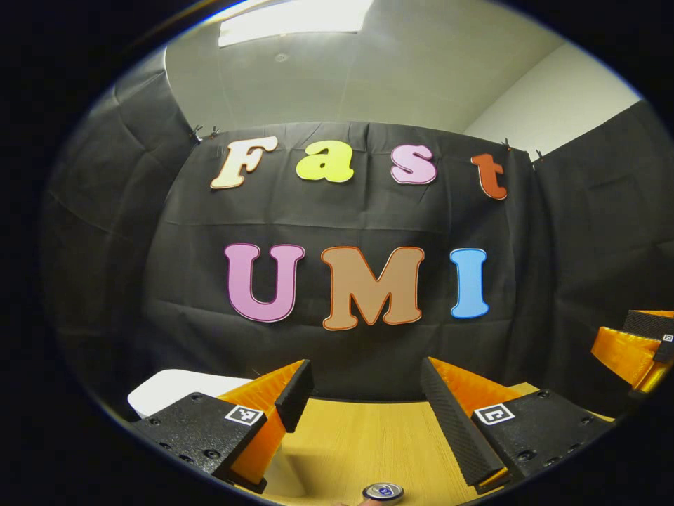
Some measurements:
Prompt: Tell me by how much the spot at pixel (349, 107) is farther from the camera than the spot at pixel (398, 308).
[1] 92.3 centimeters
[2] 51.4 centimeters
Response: [1] 92.3 centimeters

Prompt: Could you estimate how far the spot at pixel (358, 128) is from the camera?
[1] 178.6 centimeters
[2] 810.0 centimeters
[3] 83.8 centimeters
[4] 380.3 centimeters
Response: [3] 83.8 centimeters

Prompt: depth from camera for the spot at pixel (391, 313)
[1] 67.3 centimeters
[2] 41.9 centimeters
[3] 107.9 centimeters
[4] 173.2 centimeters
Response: [1] 67.3 centimeters

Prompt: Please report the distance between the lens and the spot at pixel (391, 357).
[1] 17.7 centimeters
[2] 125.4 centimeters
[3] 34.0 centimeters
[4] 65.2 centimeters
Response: [4] 65.2 centimeters

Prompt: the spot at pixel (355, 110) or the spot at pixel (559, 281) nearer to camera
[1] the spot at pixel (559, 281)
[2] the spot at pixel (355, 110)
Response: [1] the spot at pixel (559, 281)

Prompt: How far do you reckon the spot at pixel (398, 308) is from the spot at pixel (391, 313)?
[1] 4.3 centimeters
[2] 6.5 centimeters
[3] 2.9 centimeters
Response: [3] 2.9 centimeters

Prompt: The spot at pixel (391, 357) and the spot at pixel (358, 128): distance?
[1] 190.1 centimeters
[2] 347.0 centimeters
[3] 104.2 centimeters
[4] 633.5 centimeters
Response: [3] 104.2 centimeters

